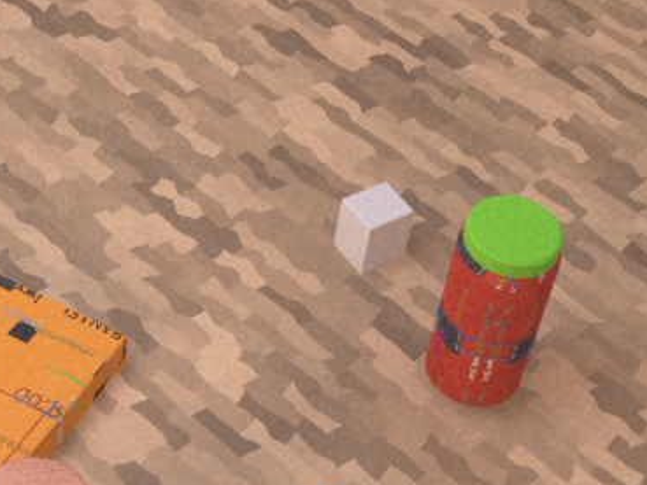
**Question:** The point at (46, 393) — depth? Measure in metres. Tell me briefly.
**Answer:** Close to 1.038 m.

**Question:** What is the depth value of the point at (500, 258)? Measure in metres. Tell me briefly.
**Answer:** Looks like 1.000 m.

**Question:** what depth is the block near (374, 228) at
Measure in metres. Tell me briefly.
**Answer:** 1.147 m from the camera.

